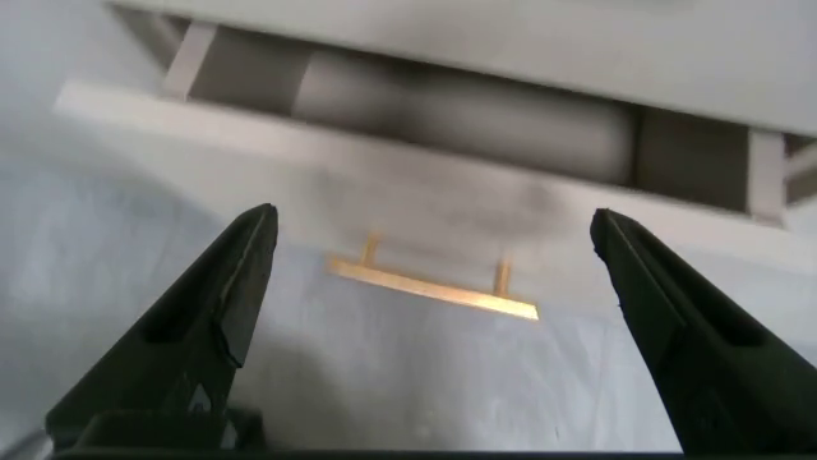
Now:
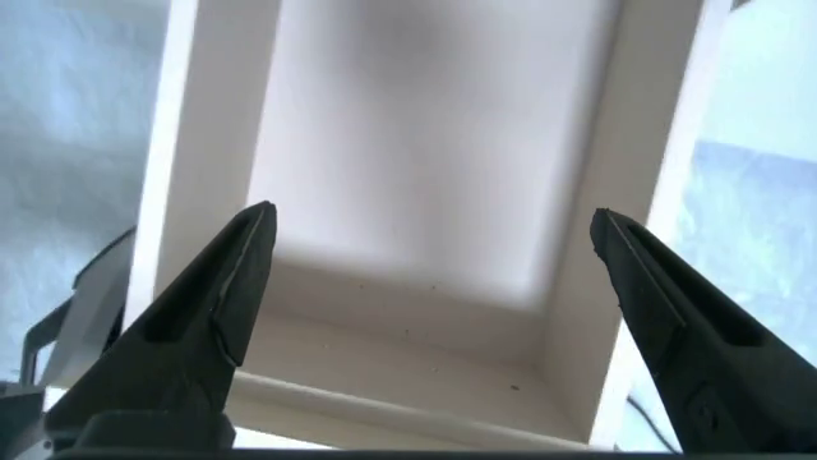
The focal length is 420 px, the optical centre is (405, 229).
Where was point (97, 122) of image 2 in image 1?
[73, 281]
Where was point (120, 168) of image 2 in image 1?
[82, 332]
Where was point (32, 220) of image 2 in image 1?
out of view
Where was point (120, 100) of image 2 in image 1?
[104, 260]
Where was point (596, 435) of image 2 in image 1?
out of view
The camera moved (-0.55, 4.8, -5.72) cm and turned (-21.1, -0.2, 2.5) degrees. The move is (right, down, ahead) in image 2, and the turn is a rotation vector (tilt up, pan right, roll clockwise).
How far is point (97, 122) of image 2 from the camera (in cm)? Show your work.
In image 1: (73, 281)
Lens distortion: small
Corrected for the turn = (73, 281) rotated by (21.1, 0.2, -2.5) degrees = (69, 139)
Disparity in x = 69 − 97 = -28 px
Pixels from centre = 69 − 405 = -336 px
Depth = (focal length × move right − pixels from centre × move ahead) / disparity = (420 × (-0.55) − (-336) × (-5.72)) / (-28) = (-231 − 1921.92) / (-28) = -2152.92 / (-28) = 76.9 cm
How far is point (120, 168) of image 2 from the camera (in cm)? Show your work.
In image 1: (82, 332)
Lens distortion: small
Corrected for the turn = (82, 332) rotated by (21.1, 0.2, -2.5) degrees = (94, 189)
Disparity in x = 94 − 120 = -26 px
Pixels from centre = 94 − 405 = -311 px
Depth = (focal length × move right − pixels from centre × move ahead) / disparity = (420 × (-0.55) − (-311) × (-5.72)) / (-26) = (-231 − 1778.92) / (-26) = -2009.92 / (-26) = 77.3 cm
